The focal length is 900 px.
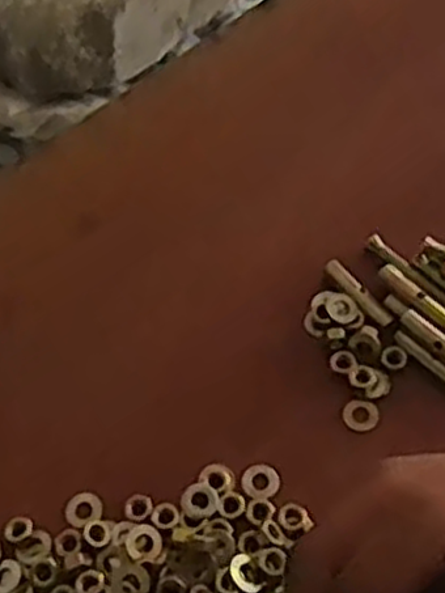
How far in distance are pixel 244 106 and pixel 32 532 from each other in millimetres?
221

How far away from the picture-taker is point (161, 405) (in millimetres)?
347

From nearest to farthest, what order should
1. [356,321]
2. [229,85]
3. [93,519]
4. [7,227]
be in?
[93,519] → [356,321] → [7,227] → [229,85]

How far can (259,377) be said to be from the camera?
35.2 centimetres

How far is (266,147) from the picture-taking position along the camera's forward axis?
418 mm

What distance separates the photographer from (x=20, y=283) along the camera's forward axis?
1.243 ft

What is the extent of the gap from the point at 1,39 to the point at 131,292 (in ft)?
1.30

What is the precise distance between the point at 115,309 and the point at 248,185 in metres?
0.09

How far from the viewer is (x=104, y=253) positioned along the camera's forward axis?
0.39m

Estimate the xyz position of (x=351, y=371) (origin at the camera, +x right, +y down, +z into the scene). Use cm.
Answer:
(5.0, 2.9, 34.6)

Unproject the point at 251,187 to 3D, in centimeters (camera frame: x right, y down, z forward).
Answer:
(1.3, -4.9, 40.4)

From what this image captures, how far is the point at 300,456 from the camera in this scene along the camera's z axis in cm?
33.4

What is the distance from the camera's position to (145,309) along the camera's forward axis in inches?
14.58

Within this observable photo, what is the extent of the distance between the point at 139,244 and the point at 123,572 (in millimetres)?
142

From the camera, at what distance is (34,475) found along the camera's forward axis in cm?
33.3

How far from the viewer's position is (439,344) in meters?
0.34

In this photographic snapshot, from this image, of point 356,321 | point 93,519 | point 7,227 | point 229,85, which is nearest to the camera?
point 93,519

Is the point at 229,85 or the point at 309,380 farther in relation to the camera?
the point at 229,85

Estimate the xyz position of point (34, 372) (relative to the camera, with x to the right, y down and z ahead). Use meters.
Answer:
(-0.075, 0.030, 0.357)

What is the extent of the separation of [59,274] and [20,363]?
4.3cm

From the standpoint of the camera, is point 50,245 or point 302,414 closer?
point 302,414
